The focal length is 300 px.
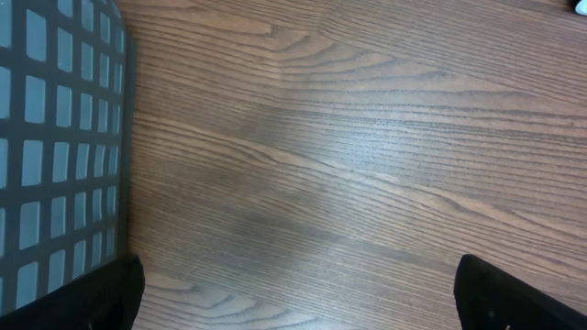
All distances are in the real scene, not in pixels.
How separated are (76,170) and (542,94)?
0.431 m

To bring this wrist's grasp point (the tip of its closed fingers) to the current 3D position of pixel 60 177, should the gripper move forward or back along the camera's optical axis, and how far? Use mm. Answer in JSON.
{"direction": "forward", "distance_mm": 100}

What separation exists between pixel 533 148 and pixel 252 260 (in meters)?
0.315

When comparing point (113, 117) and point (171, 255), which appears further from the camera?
point (171, 255)

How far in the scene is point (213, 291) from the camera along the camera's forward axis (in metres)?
0.316

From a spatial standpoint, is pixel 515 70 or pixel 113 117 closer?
pixel 113 117

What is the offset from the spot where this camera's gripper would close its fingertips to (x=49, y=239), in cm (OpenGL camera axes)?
(-15.5, -1.3, -9.2)

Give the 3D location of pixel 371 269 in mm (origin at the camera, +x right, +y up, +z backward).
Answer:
(81, -108, -312)

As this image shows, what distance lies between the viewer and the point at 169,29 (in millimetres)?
310

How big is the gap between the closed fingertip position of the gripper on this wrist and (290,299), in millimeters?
244

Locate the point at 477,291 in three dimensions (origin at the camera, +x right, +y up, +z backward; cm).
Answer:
(5.0, -3.4, -8.1)

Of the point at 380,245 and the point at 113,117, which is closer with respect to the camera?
the point at 113,117

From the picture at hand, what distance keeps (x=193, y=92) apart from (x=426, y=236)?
0.940ft

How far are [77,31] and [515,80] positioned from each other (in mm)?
394

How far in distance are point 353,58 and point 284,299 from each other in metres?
0.263

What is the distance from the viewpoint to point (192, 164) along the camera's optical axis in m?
0.313

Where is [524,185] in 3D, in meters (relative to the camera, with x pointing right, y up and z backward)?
(0.239, -0.020, -0.307)

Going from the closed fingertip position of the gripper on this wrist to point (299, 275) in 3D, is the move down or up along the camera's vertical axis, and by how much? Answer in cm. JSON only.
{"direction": "down", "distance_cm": 8.2}

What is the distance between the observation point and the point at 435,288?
1.022 feet

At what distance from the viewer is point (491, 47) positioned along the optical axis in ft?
1.000

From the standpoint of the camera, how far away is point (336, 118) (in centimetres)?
30.9

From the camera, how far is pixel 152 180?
31.5 centimetres

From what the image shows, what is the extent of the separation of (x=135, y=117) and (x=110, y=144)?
6.0 cm

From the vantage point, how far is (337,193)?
311mm

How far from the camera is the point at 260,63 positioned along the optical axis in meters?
0.310
